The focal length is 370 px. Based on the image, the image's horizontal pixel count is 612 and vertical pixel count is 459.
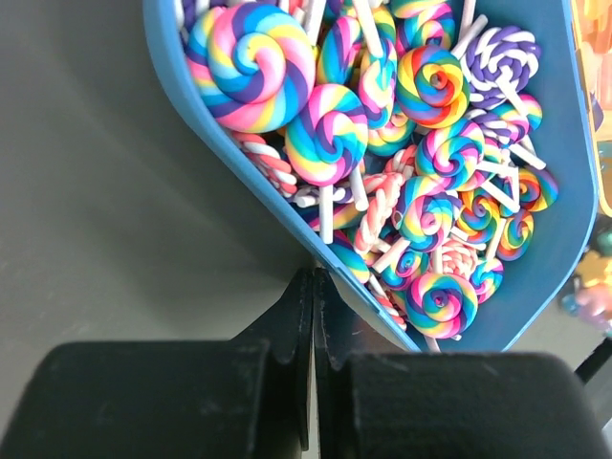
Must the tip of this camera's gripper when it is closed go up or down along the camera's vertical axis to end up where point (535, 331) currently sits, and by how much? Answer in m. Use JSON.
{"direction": "down", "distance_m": 0.055}

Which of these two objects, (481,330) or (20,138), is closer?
(20,138)

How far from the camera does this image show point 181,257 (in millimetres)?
125

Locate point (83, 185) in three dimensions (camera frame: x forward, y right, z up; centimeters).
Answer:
(10.4, -6.4, 1.2)

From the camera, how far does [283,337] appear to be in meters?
0.081

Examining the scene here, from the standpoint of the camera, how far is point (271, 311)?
99 millimetres

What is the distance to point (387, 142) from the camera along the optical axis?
0.432 feet

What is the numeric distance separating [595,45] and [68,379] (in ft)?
0.691

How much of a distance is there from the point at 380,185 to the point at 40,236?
0.339 ft

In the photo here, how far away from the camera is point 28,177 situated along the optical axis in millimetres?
97

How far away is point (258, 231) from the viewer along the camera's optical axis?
135mm

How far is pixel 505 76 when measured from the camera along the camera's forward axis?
0.437ft

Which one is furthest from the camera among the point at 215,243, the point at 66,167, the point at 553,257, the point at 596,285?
the point at 596,285

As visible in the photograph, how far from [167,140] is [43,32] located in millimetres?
37

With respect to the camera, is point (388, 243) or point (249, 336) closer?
point (249, 336)

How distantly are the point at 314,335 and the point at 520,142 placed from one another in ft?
0.420

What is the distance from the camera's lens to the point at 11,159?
95 millimetres

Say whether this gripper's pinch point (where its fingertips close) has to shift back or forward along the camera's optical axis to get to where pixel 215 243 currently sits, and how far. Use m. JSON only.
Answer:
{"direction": "back", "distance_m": 0.020}

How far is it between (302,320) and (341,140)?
0.053m

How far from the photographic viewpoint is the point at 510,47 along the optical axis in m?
0.131

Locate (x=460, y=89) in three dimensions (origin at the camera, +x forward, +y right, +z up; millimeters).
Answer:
(121, 49, 46)

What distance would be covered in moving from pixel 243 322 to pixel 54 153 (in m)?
0.085

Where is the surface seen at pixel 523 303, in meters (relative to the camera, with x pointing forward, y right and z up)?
(0.169, 0.097, -0.034)

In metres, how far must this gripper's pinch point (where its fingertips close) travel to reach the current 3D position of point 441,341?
0.070

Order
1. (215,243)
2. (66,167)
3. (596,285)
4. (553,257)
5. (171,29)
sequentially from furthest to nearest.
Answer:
(596,285)
(553,257)
(215,243)
(66,167)
(171,29)

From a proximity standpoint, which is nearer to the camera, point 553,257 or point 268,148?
point 268,148

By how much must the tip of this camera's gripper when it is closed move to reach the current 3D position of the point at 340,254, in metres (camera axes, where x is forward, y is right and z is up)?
(-0.022, 0.009, 0.011)
